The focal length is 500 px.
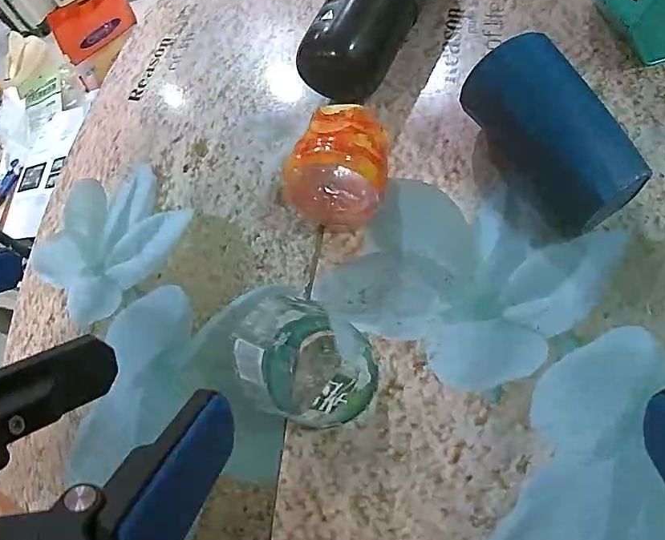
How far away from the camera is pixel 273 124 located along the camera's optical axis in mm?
385

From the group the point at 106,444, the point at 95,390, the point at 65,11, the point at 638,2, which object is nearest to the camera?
the point at 95,390

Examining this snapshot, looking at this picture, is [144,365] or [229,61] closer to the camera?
[144,365]

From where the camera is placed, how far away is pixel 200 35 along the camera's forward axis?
46.7 cm

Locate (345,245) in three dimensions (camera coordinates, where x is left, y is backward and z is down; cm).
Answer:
(-0.8, -32.7, -1.6)

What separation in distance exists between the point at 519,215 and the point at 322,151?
0.13m

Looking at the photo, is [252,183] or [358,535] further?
[252,183]

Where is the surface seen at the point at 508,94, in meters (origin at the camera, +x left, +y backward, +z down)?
(-0.098, -0.256, -0.102)

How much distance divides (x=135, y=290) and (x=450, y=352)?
24.8 centimetres

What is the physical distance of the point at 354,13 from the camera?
0.31 m

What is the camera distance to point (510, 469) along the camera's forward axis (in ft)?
0.81

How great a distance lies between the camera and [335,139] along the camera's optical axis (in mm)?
283

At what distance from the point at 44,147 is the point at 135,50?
60.3 centimetres

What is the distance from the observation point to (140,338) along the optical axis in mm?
357

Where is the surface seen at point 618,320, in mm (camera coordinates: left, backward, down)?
(-166, -254, 31)

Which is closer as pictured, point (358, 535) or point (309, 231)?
point (358, 535)

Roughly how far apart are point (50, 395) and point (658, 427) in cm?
15.2

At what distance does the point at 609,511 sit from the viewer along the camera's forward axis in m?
0.22

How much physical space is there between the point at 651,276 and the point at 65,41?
3.367 ft

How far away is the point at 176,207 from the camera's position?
388 millimetres

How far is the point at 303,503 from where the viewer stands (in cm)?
27.8

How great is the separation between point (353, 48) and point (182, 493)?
300 millimetres

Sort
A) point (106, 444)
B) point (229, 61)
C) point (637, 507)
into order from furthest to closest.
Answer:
point (229, 61) → point (106, 444) → point (637, 507)
